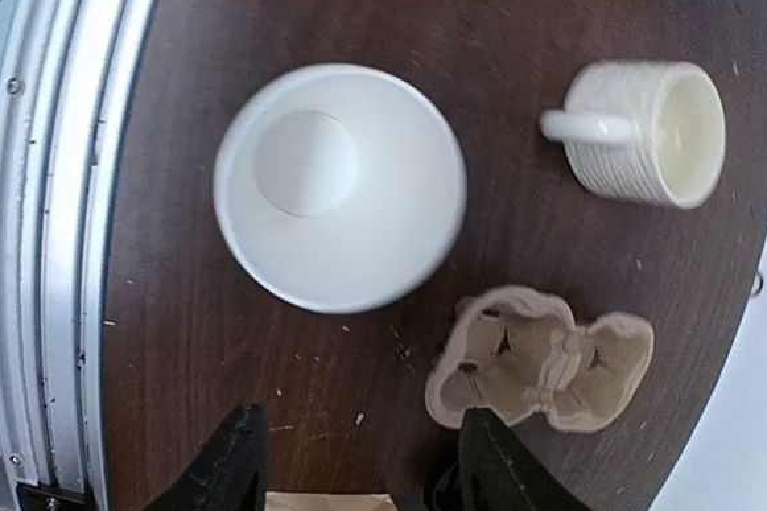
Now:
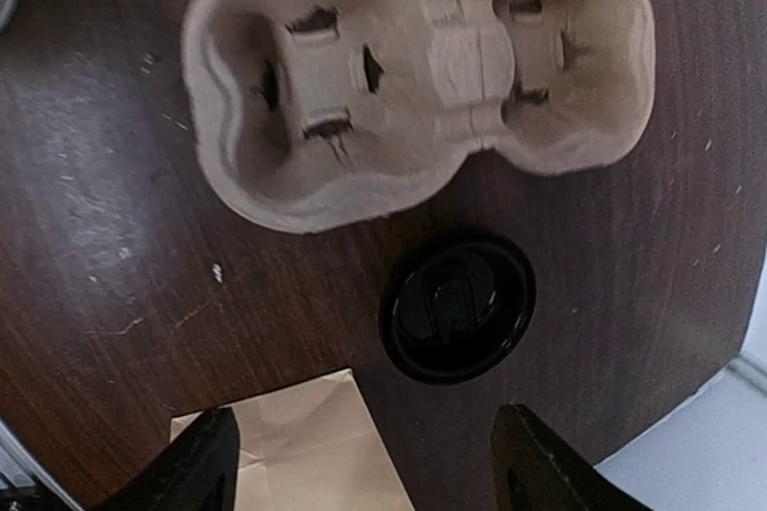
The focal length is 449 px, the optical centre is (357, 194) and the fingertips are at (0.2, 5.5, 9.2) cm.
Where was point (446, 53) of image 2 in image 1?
[552, 363]
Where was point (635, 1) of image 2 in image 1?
[645, 352]
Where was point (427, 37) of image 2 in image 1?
[547, 351]
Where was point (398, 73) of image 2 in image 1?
[518, 355]
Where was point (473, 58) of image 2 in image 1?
[561, 369]
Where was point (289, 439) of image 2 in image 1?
out of view
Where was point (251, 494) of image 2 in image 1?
out of view
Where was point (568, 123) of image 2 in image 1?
[579, 405]
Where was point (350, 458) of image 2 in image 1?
out of view
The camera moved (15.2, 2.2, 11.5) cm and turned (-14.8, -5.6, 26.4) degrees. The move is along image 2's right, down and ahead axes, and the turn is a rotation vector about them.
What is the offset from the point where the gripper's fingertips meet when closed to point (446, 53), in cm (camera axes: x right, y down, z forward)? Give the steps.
Same point in image 1: (552, 363)
Lens distortion: too large to triangulate
Estimated depth ≈ 16.0 cm
Right of the camera ≈ 3.3 cm
Down from the camera ≈ -5.3 cm
From the fingertips = (right, down, depth) - fingertips = (3.3, -5.3, 16.0) - (0.2, 5.5, 9.2) = (3.1, -10.8, 6.8) cm
Between the fingers? no
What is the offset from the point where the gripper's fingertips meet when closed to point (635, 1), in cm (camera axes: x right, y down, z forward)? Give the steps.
Same point in image 1: (645, 352)
Lens distortion: too large to triangulate
Estimated depth ≈ 17.3 cm
Right of the camera ≈ 13.3 cm
Down from the camera ≈ -9.2 cm
From the fingertips = (right, down, depth) - fingertips = (13.3, -9.2, 17.3) - (0.2, 5.5, 9.2) = (13.1, -14.7, 8.1) cm
Between the fingers? no
